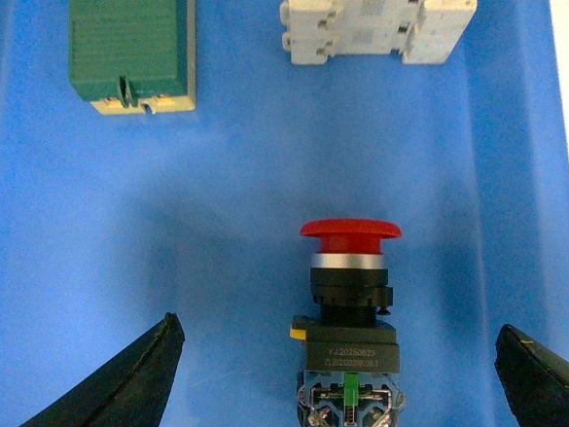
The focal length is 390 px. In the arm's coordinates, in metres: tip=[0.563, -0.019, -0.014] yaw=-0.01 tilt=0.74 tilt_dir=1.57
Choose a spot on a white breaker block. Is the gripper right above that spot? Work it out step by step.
White breaker block: at (376, 29)
Spot straight below the gripper: (323, 322)
Error right in the picture ≈ 0.022 m
Error up in the picture ≈ 0.120 m
Picture right, in the arm's axes = (cos(yaw), sin(yaw)) = (cos(-0.01), sin(-0.01)) = (1.000, -0.010)
Picture up, in the arm's axes = (-sin(yaw), cos(yaw)) = (0.010, 1.000)
Move = error right * picture right + error up * picture up = 0.022 * (1.000, -0.010) + 0.120 * (0.010, 1.000) = (0.023, 0.120) m
Target = tip + move = (0.563, -0.019) + (0.023, 0.120) = (0.586, 0.101) m
Distance to move = sqrt(0.023^2 + 0.120^2) = 0.122 m
Lined up (within 0.02 m)? 0.122 >= 0.02, so no
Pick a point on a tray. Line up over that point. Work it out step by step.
Tray: at (230, 242)
Spot straight below the gripper: (323, 322)
Error right in the picture ≈ -0.038 m
Error up in the picture ≈ 0.034 m
Picture right, in the arm's axes = (cos(yaw), sin(yaw)) = (cos(-0.01), sin(-0.01)) = (1.000, -0.010)
Picture up, in the arm's axes = (-sin(yaw), cos(yaw)) = (0.010, 1.000)
Move = error right * picture right + error up * picture up = -0.038 * (1.000, -0.010) + 0.034 * (0.010, 1.000) = (-0.038, 0.034) m
Target = tip + move = (0.563, -0.019) + (-0.038, 0.034) = (0.525, 0.015) m
Distance to move = sqrt((-0.038)^2 + 0.034^2) = 0.051 m
Lined up to begin with (within 0.02 m)? 0.051 >= 0.02, so no
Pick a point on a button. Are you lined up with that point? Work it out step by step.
Button: at (348, 341)
Spot straight below the gripper: (323, 322)
Error right in the picture ≈ 0.008 m
Error up in the picture ≈ -0.007 m
Picture right, in the arm's axes = (cos(yaw), sin(yaw)) = (cos(-0.01), sin(-0.01)) = (1.000, -0.010)
Picture up, in the arm's axes = (-sin(yaw), cos(yaw)) = (0.010, 1.000)
Move = error right * picture right + error up * picture up = 0.008 * (1.000, -0.010) + (-0.007) * (0.010, 1.000) = (0.008, -0.007) m
Target = tip + move = (0.563, -0.019) + (0.008, -0.007) = (0.571, -0.026) m
Distance to move = sqrt(0.008^2 + (-0.007)^2) = 0.011 m
Lined up (within 0.02 m)? 0.011 < 0.02, so yes
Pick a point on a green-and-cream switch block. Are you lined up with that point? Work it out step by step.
Green-and-cream switch block: at (132, 54)
Spot straight below the gripper: (323, 322)
Error right in the picture ≈ -0.076 m
Error up in the picture ≈ 0.101 m
Picture right, in the arm's axes = (cos(yaw), sin(yaw)) = (cos(-0.01), sin(-0.01)) = (1.000, -0.010)
Picture up, in the arm's axes = (-sin(yaw), cos(yaw)) = (0.010, 1.000)
Move = error right * picture right + error up * picture up = -0.076 * (1.000, -0.010) + 0.101 * (0.010, 1.000) = (-0.075, 0.102) m
Target = tip + move = (0.563, -0.019) + (-0.075, 0.102) = (0.488, 0.083) m
Distance to move = sqrt((-0.075)^2 + 0.102^2) = 0.127 m
Lined up (within 0.02 m)? 0.127 >= 0.02, so no
